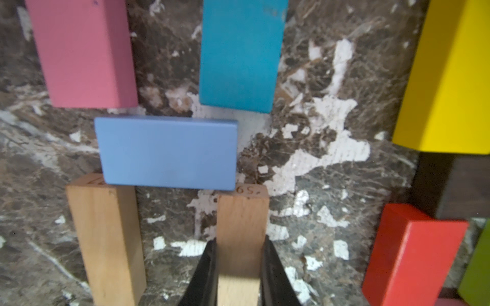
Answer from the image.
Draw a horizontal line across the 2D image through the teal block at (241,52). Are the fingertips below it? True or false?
True.

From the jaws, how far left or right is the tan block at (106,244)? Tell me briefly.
My estimate is 70mm left.

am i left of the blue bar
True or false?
False

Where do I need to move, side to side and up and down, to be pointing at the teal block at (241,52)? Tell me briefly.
Just 1mm right and 90mm up.

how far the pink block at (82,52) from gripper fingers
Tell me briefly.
About 109mm from the pink block at (82,52).

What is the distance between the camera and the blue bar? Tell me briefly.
Its depth is about 74mm.

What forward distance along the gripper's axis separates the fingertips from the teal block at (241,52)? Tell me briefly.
10mm or so.

